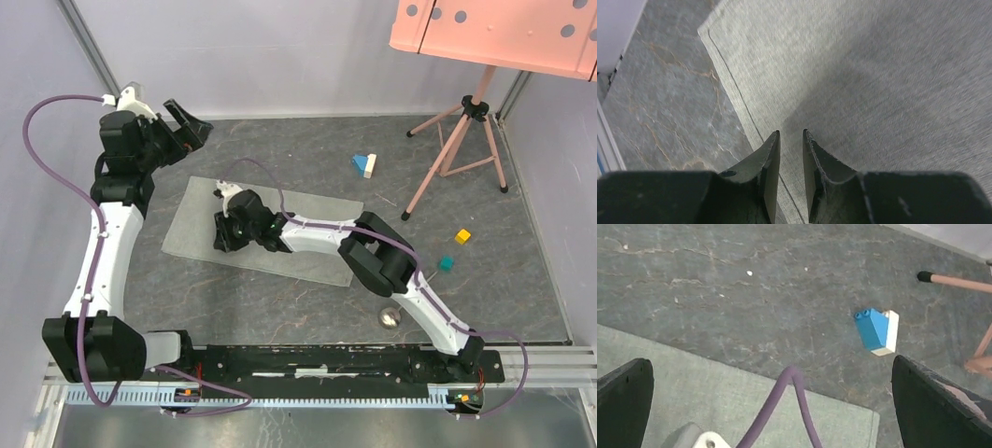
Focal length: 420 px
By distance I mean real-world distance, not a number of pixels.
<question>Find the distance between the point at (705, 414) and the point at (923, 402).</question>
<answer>36.6 centimeters</answer>
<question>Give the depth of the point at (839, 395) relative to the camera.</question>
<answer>58.0 centimeters</answer>
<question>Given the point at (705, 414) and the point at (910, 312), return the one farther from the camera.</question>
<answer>the point at (910, 312)</answer>
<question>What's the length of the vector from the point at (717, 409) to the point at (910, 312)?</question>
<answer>40.2 centimeters</answer>
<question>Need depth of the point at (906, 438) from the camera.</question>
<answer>13.5 centimeters</answer>
